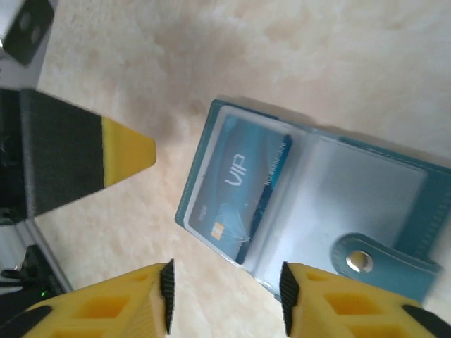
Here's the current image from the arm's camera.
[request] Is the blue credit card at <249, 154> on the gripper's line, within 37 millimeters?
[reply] Yes.
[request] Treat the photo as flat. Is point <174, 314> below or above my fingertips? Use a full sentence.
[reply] Point <174, 314> appears below the fingertips in the photo.
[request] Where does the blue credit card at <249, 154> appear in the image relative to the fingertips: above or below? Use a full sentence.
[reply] The blue credit card at <249, 154> appears above the fingertips in the image.
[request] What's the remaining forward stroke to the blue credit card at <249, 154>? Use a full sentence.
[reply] Measured along the approach axis, the fingertips are short of the blue credit card at <249, 154> by 94 millimeters.
